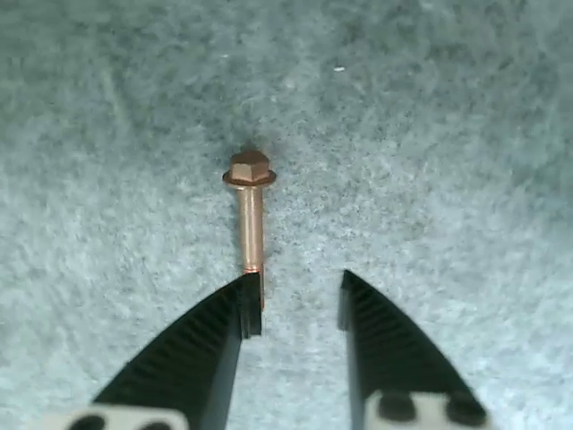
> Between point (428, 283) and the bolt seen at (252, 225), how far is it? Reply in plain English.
The bolt seen at (252, 225) and point (428, 283) are 9.0 cm apart.
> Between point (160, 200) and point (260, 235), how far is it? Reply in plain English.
Point (260, 235) and point (160, 200) are 4.4 cm apart.
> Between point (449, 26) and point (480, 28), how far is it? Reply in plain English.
Point (480, 28) and point (449, 26) are 1.2 cm apart.
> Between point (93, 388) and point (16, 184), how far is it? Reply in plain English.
Point (16, 184) and point (93, 388) are 10.9 cm apart.
